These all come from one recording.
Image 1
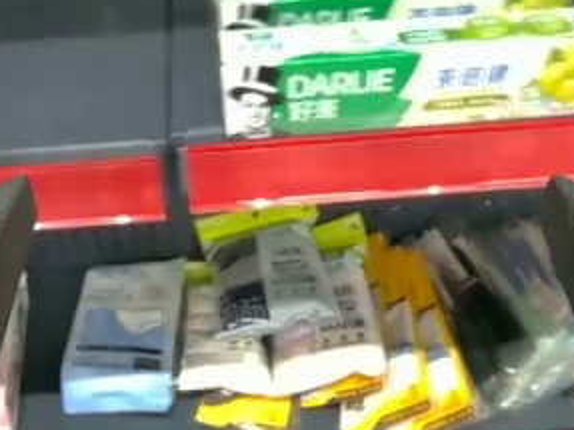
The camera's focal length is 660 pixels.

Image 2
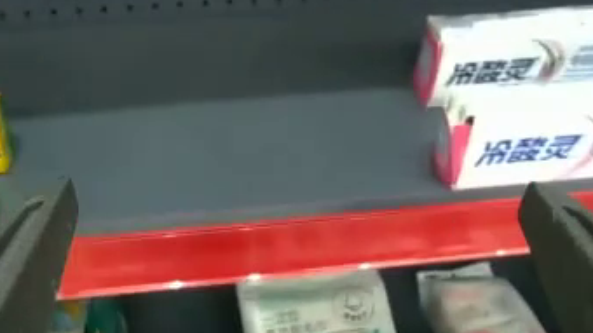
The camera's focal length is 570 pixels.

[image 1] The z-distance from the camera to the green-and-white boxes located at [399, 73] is 0.376 m.
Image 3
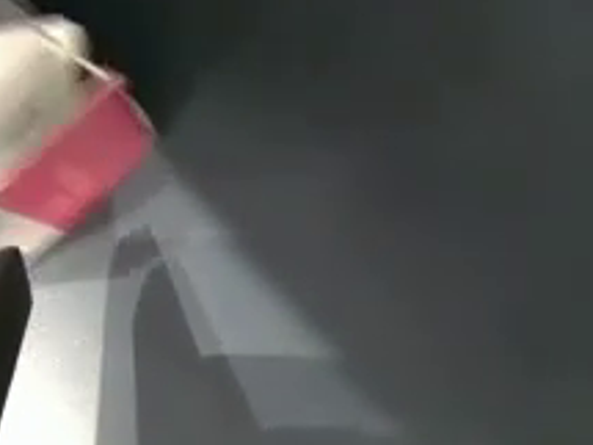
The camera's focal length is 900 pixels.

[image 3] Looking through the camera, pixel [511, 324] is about 0.184 m away.
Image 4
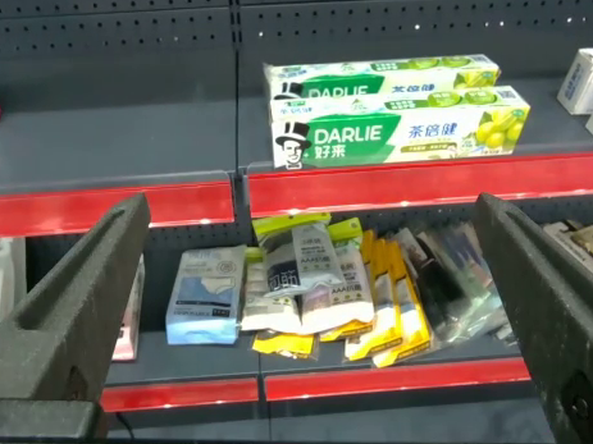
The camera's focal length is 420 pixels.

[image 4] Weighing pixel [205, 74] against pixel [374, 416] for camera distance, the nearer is pixel [205, 74].
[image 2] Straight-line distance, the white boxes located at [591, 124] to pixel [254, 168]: 0.211 m.
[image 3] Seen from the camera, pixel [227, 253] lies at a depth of 0.181 m.
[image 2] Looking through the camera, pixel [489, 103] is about 0.356 m away.
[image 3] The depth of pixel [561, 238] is 0.188 m.
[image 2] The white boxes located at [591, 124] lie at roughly 0.364 m from the camera.
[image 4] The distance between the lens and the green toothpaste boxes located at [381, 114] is 0.364 m.
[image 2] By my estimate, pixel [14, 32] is 0.530 m from the camera.
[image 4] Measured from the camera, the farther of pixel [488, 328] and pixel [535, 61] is pixel [488, 328].
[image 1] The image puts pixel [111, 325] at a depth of 0.745 m.
